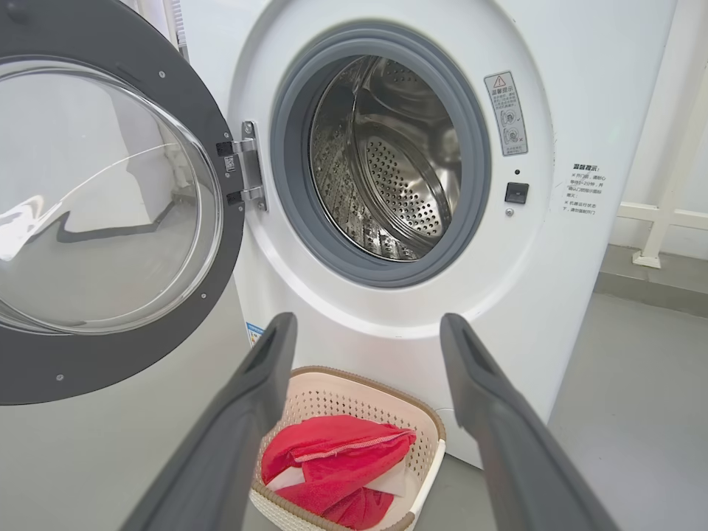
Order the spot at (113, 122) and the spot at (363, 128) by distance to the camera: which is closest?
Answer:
The spot at (113, 122).
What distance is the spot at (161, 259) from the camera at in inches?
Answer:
Around 21.2 in.
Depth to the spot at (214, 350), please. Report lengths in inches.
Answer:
Around 37.3 in.
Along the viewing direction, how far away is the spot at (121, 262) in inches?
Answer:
Around 19.6 in.
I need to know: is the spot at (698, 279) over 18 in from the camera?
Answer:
Yep.
